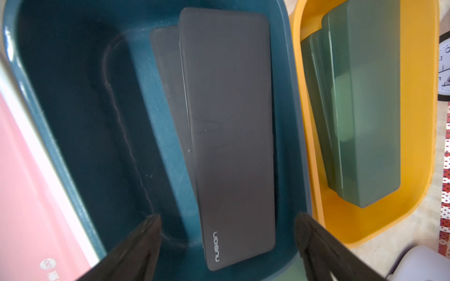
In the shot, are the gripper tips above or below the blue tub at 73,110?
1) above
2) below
2)
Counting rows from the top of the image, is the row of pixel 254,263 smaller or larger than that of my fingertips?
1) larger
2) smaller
1)
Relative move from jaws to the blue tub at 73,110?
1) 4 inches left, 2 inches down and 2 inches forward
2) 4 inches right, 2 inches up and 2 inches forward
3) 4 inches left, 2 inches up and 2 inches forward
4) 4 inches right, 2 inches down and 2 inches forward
3)
